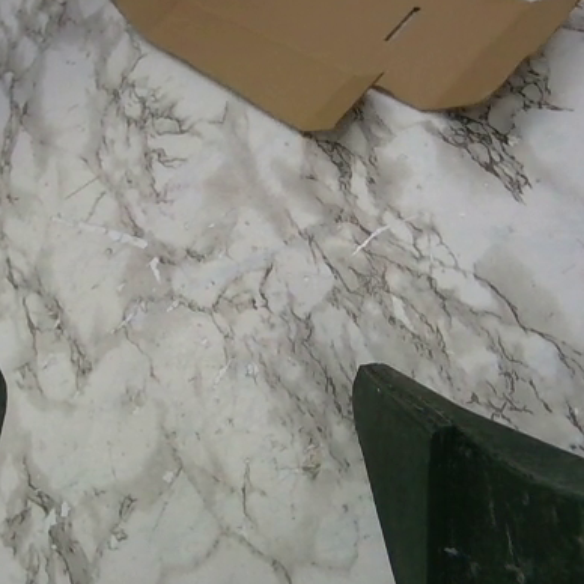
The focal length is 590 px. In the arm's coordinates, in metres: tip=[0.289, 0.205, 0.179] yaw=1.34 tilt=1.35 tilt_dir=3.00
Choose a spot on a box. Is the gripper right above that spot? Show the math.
Box: at (303, 24)
Where the gripper would land: (319, 477)
Error right in the picture: about 0.022 m (measured parallel to the ground, though from here the point appears left of the landing spot)
Error up in the picture: about 0.297 m
Picture right, in the arm's axes = (cos(yaw), sin(yaw)) = (cos(1.34), sin(1.34)) = (0.229, 0.973)
Picture up, in the arm's axes = (-sin(yaw), cos(yaw)) = (-0.973, 0.229)
Move = error right * picture right + error up * picture up = 0.022 * (0.229, 0.973) + 0.297 * (-0.973, 0.229) = (-0.284, 0.089) m
Target = tip + move = (0.289, 0.205) + (-0.284, 0.089) = (0.005, 0.294) m
Length of the move = sqrt((-0.284)^2 + 0.089^2) = 0.298 m
Lined up (within 0.02 m)? 0.298 >= 0.02, so no
